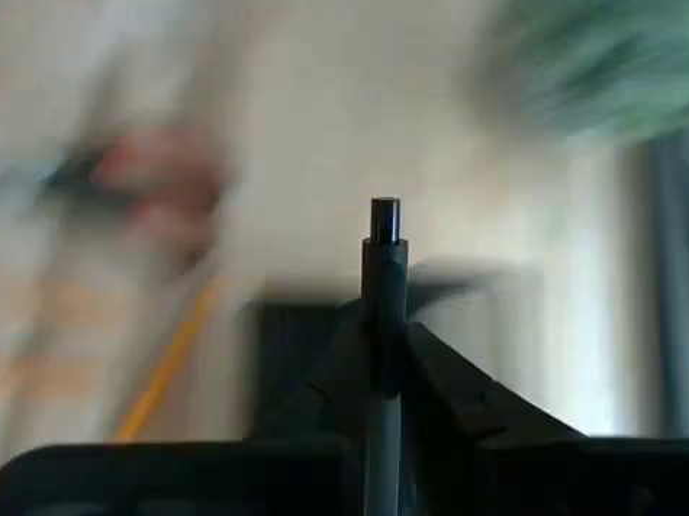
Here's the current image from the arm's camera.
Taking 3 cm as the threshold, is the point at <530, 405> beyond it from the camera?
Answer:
Yep
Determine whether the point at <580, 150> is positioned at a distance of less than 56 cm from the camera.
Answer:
Yep
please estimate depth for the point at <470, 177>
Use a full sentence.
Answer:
In camera coordinates, the point at <470, 177> has a depth of 35.3 cm.
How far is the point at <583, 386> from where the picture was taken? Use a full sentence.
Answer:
The photo places the point at <583, 386> at a depth of 34.0 cm.
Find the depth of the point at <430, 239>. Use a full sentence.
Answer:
The range from the camera to the point at <430, 239> is 32.7 cm.
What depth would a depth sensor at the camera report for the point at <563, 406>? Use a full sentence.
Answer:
The photo places the point at <563, 406> at a depth of 32.9 cm.
